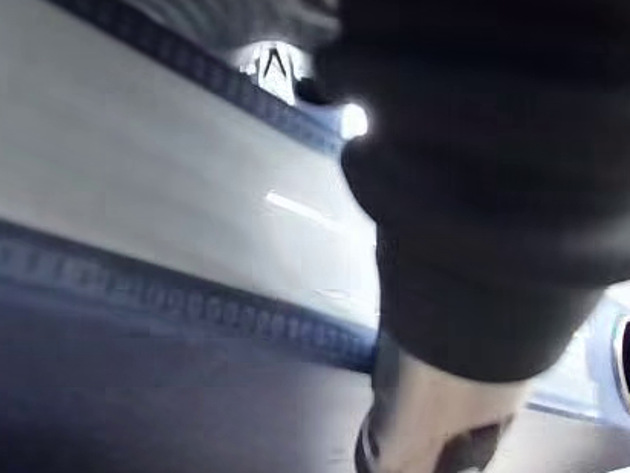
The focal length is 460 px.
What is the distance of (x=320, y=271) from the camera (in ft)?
0.221

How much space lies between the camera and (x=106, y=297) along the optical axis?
51 mm

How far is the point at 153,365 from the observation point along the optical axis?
0.060m

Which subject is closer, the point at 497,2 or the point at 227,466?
the point at 497,2

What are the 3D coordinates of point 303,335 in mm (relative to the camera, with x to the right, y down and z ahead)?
(-2, 14, 62)

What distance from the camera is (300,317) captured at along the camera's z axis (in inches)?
2.47

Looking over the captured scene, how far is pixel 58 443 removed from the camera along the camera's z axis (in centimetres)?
7.3

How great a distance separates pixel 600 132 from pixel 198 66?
47 millimetres

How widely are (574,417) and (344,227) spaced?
0.317 feet

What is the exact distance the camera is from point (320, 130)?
0.076 metres

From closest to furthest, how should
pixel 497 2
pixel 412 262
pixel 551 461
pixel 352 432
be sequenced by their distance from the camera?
pixel 497 2 → pixel 412 262 → pixel 352 432 → pixel 551 461

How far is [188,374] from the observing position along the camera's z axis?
0.204ft

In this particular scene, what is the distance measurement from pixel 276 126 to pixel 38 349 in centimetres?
4.3

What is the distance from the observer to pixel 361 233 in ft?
0.260

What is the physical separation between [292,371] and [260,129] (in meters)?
0.035

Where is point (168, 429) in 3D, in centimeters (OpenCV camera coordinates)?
(-2.4, 3.2, 7.4)

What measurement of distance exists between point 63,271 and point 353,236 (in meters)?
0.043

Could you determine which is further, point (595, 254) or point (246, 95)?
point (246, 95)

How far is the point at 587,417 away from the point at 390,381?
0.328 ft

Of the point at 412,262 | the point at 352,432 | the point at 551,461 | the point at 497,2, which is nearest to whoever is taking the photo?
the point at 497,2

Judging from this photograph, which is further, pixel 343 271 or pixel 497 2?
pixel 343 271

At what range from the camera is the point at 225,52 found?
0.064 meters

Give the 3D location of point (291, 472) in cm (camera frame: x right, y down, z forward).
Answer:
(-0.5, 5.1, 9.5)
